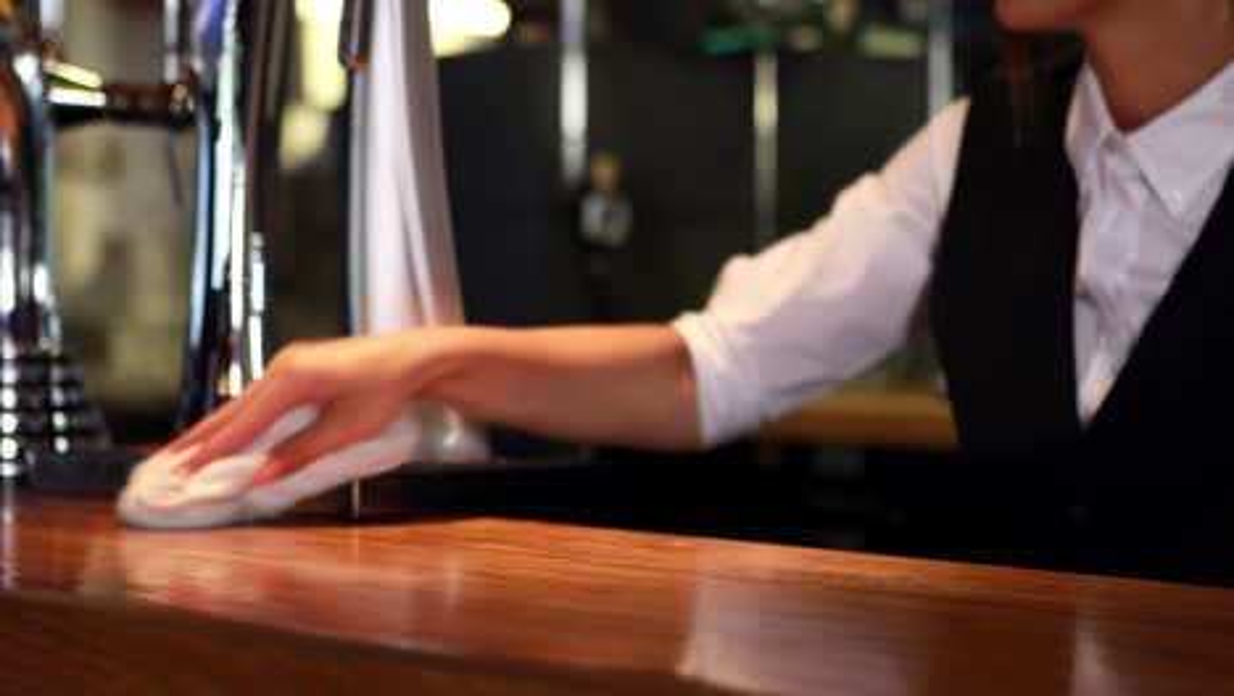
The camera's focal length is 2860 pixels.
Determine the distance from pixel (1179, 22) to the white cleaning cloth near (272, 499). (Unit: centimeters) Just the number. 74
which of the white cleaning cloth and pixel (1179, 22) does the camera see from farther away pixel (1179, 22)
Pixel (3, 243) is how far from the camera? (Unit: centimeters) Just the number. 187
